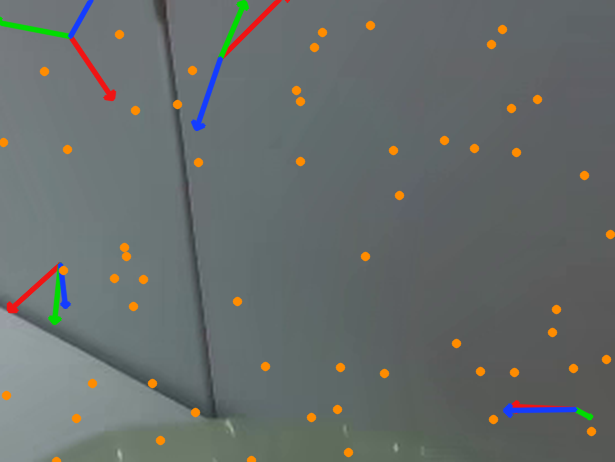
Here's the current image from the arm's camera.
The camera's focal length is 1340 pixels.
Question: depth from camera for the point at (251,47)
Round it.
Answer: 42 cm

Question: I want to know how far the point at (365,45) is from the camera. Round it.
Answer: 39 cm

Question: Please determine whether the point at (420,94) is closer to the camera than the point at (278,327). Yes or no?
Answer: yes

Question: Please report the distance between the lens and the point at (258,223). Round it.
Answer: 46 cm

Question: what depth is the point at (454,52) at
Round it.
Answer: 37 cm

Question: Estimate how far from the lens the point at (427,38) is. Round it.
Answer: 37 cm

